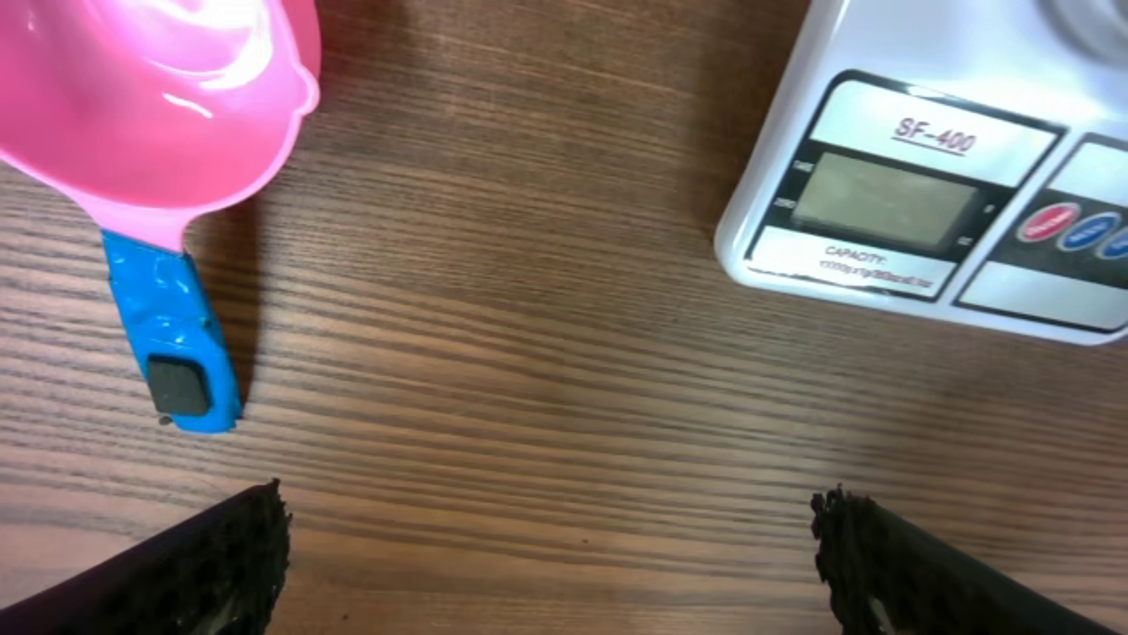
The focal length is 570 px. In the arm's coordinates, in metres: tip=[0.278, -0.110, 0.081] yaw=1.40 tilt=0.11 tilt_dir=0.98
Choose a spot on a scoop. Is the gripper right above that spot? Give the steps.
Scoop: at (163, 87)
Going straight down, the gripper lands at: (532, 282)
Error right in the picture ≈ -0.087 m
Error up in the picture ≈ 0.059 m
Picture right, in the arm's axes = (cos(yaw), sin(yaw)) = (cos(1.40), sin(1.40)) = (0.170, 0.985)
Picture up, in the arm's axes = (-sin(yaw), cos(yaw)) = (-0.985, 0.170)
Move = error right × picture right + error up × picture up = -0.087 × (0.170, 0.985) + 0.059 × (-0.985, 0.170) = (-0.073, -0.076) m
New position = tip + move = (0.278, -0.110) + (-0.073, -0.076) = (0.205, -0.186) m
Distance to move = √((-0.073)² + (-0.076)²) = 0.105 m
Lined up (within 0.02 m)? 0.105 ≥ 0.02, so no
